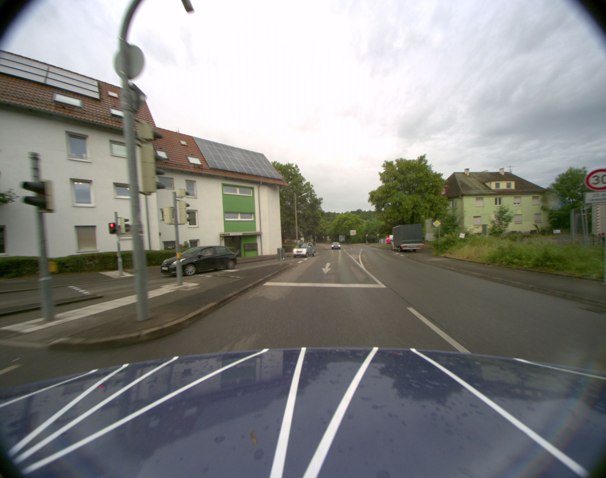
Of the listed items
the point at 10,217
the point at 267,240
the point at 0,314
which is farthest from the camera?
the point at 267,240

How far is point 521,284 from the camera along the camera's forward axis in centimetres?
680

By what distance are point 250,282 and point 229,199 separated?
16.1m

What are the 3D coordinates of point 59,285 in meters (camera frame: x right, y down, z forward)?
(-10.74, 1.93, 9.35)

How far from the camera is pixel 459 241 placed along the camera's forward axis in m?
16.3

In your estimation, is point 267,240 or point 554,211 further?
point 554,211

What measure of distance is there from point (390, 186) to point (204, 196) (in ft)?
81.5

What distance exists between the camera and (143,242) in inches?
577

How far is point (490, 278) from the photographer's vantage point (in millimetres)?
7877

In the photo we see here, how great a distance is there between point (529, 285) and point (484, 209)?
34.3 metres

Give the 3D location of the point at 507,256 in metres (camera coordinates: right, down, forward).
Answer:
(9.36, 0.70, 9.81)

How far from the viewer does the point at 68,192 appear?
1227 centimetres

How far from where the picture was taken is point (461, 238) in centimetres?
1568

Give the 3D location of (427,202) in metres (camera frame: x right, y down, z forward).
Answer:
(16.74, -5.31, 28.86)

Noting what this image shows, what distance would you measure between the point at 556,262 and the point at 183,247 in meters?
22.4

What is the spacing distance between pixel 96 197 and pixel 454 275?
20284mm

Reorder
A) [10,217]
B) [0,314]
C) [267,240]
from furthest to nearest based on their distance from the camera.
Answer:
[267,240]
[10,217]
[0,314]

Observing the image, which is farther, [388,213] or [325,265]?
[388,213]

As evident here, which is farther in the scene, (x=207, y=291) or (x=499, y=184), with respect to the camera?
(x=499, y=184)

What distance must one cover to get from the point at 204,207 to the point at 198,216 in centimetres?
109

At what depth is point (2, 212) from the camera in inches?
423

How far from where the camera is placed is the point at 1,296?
302 inches

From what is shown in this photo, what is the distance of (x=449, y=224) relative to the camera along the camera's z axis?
18.8 metres
